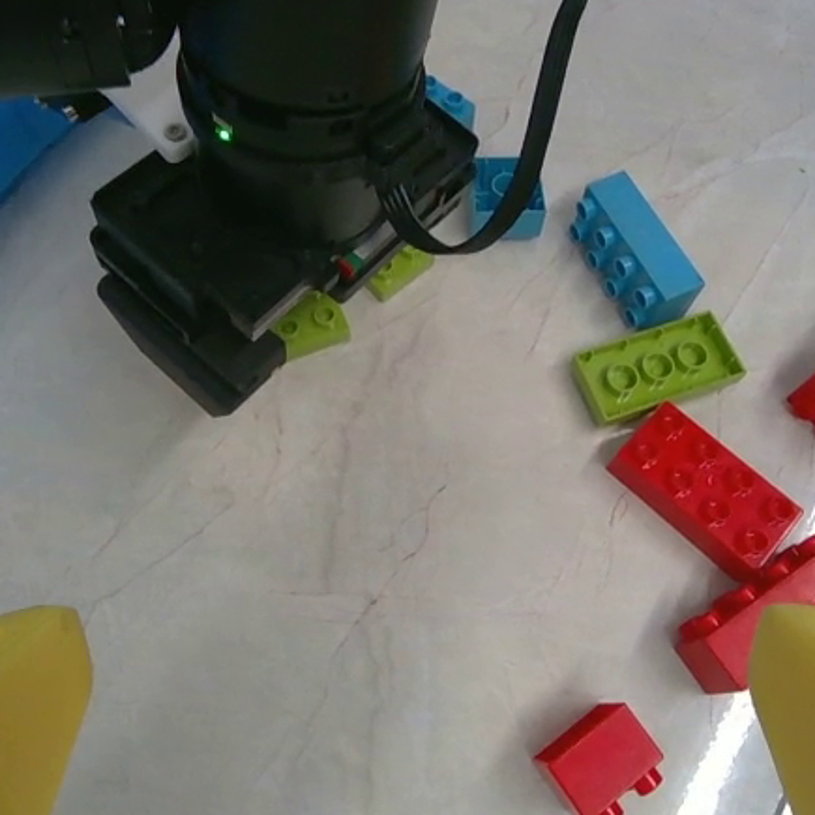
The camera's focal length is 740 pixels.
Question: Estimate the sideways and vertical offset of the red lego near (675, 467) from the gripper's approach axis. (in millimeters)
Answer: 98 to the right / 81 down

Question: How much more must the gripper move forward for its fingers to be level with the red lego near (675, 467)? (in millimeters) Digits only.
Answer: 162

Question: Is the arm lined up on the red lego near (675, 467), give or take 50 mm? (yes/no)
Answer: no

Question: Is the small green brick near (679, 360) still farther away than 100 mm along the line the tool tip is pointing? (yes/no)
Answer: yes

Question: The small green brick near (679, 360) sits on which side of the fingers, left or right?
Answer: right

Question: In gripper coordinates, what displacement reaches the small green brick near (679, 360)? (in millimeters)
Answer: 109 to the right / 57 down / 203 forward

